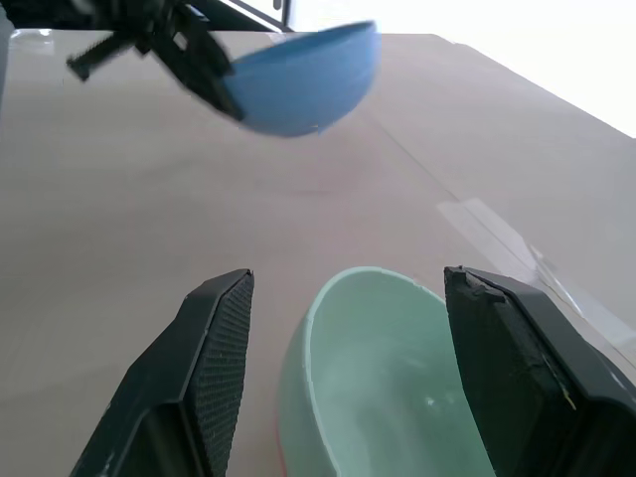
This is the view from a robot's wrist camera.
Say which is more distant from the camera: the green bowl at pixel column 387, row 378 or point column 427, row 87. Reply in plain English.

The more distant is point column 427, row 87.

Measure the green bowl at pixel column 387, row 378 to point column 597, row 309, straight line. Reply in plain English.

About 21.4 centimeters apart.

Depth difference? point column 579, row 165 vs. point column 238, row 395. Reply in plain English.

40.7 centimeters farther.

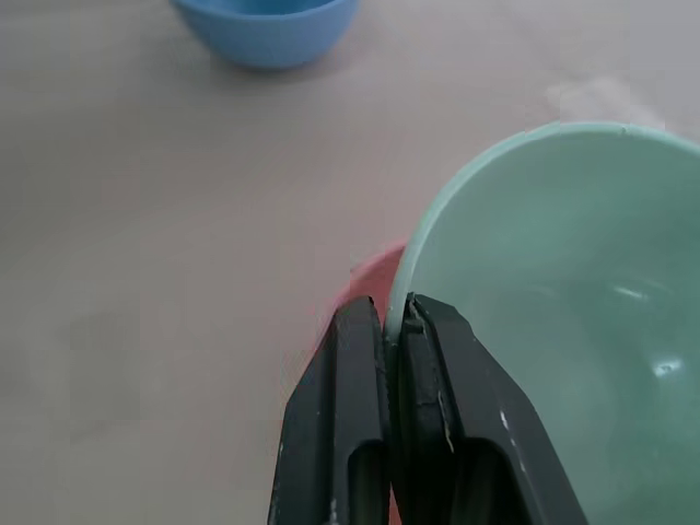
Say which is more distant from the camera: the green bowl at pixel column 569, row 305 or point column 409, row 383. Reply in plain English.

The more distant is the green bowl at pixel column 569, row 305.

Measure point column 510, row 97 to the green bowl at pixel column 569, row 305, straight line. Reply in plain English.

About 20.0 centimeters apart.

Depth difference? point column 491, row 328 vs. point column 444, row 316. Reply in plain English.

5.5 centimeters farther.

